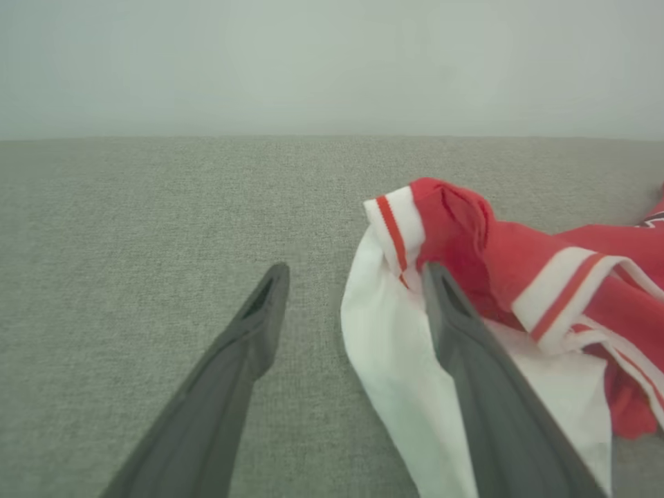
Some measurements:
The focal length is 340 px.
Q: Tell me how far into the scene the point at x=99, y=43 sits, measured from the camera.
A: Looks like 367 millimeters.
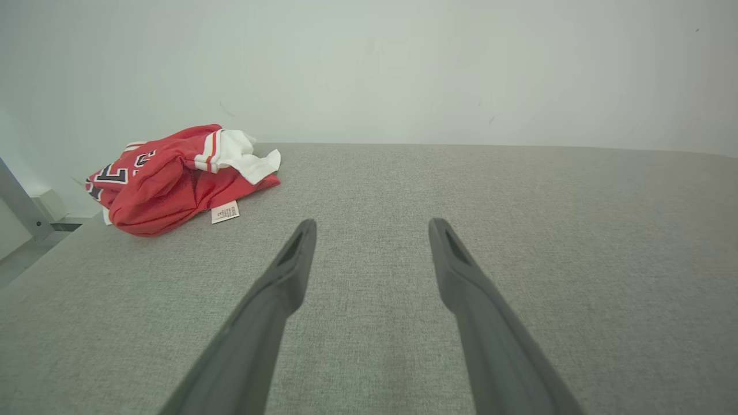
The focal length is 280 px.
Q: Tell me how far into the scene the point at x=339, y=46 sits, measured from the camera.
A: Looks like 551 millimeters.
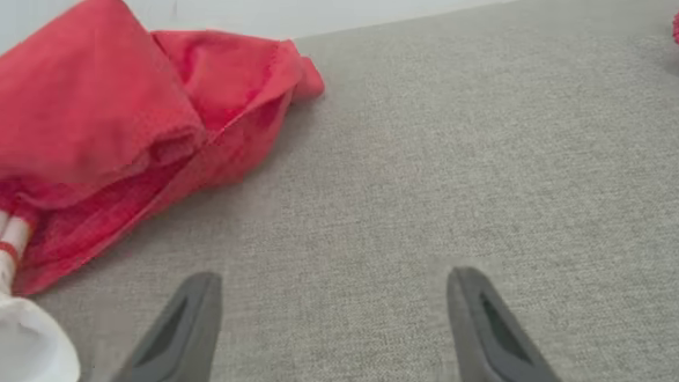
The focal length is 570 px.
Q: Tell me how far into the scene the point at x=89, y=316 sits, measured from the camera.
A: Looks like 189 millimeters.
